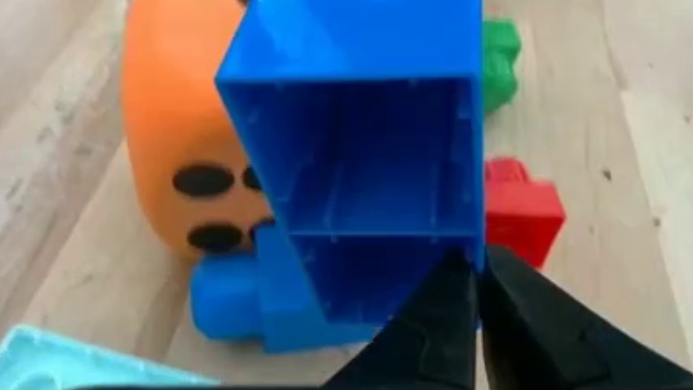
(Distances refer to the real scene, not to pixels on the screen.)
[request] need distance pixel x=511, y=233 to pixel x=681, y=361
[reply] 8.1 centimeters.
[request] Distance of pixel x=681, y=361 from the lens?
[reply] 20.1 centimeters.
[request] What depth does the camera see pixel x=214, y=278 at?
[reply] 18.0 centimeters.
[request] Taking 53 centimeters as the threshold, is pixel x=111, y=153 beyond it from the camera? Answer yes or no.
[reply] No.
[request] From where this photo was taken, how far away is pixel x=252, y=18?
[reply] 8.7 centimeters.
[request] depth of pixel x=354, y=347
[reply] 19.7 centimeters.
[request] Let me know the depth of pixel x=511, y=233.
[reply] 20.5 centimeters.
[request] what depth is pixel x=580, y=369 at
[reply] 5.8 centimeters.
